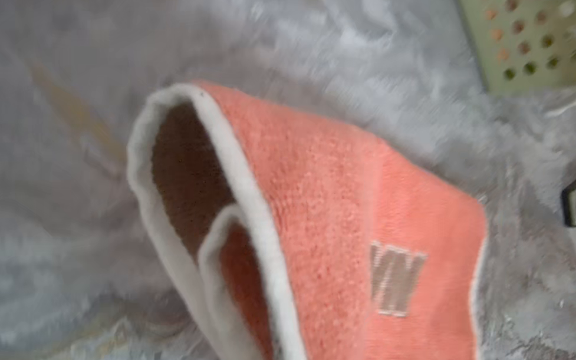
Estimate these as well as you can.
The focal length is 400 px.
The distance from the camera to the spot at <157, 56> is 18.2 cm.
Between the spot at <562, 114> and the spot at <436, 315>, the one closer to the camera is the spot at <436, 315>.
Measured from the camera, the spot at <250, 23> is 20.7 cm away.
